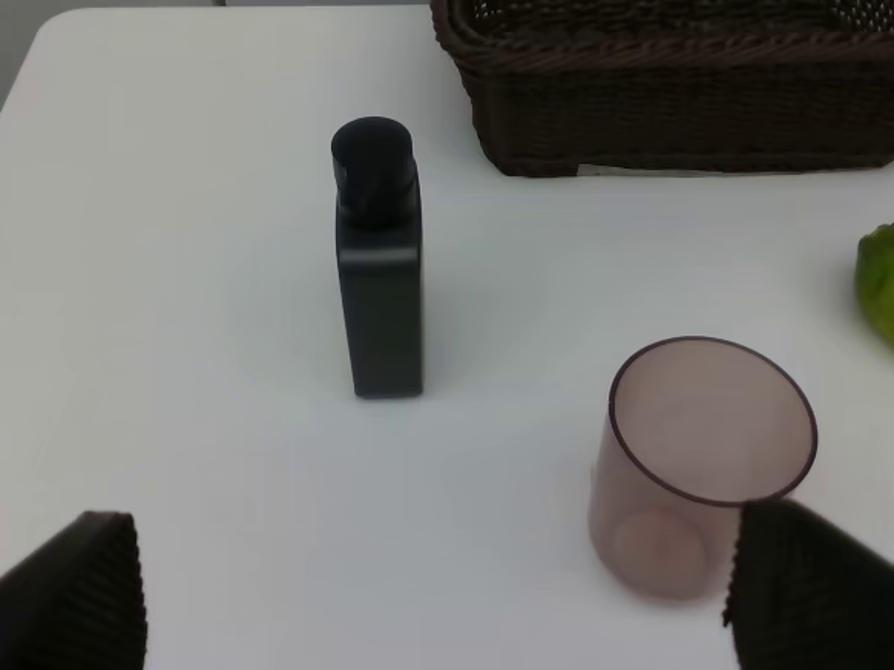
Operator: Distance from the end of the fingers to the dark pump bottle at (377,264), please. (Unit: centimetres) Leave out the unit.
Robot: 23.4
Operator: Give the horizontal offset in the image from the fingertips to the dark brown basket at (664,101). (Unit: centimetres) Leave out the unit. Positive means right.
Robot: 12.8
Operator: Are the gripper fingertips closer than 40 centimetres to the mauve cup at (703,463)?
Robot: Yes.
